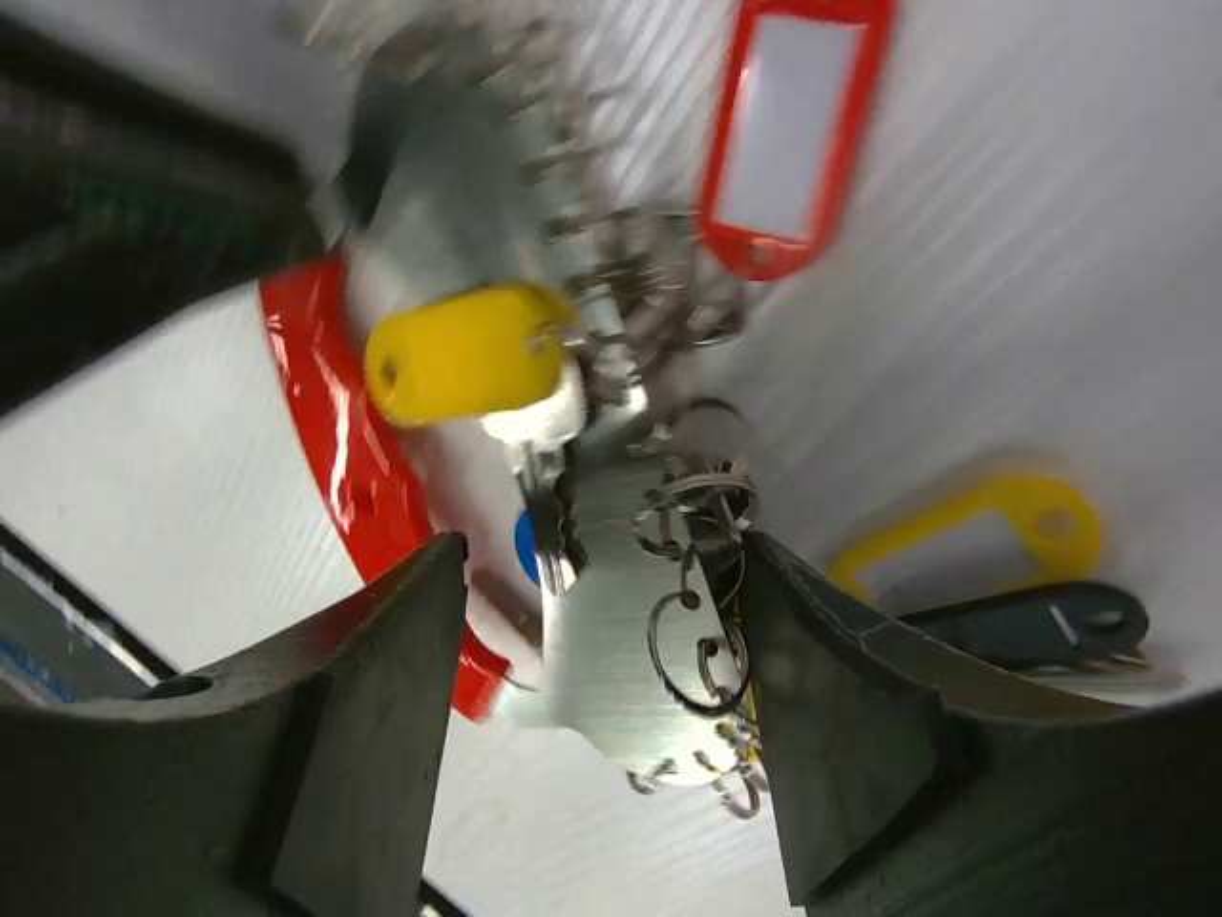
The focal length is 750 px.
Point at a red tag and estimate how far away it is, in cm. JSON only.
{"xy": [793, 134], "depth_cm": 11.3}
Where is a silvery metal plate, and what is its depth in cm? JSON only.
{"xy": [611, 660], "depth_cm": 14.7}
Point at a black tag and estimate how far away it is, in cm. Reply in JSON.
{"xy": [1041, 621], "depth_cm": 12.9}
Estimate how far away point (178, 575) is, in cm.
23.8
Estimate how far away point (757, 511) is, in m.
0.141
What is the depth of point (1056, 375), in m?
0.115
